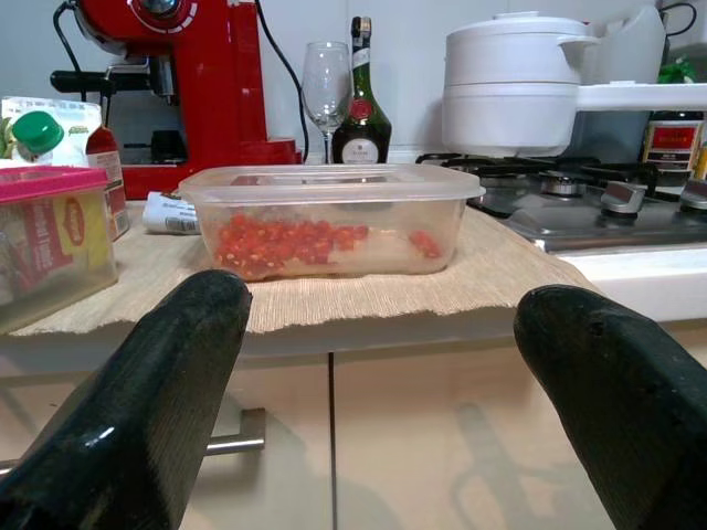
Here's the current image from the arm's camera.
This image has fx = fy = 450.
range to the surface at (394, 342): 26.8 cm
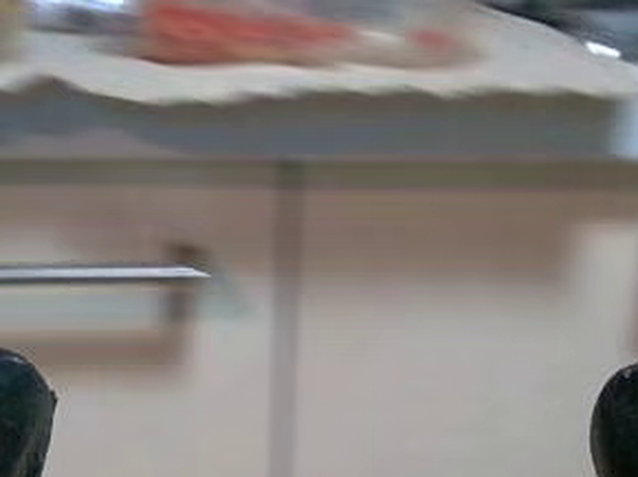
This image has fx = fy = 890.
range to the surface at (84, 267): 40.4 cm
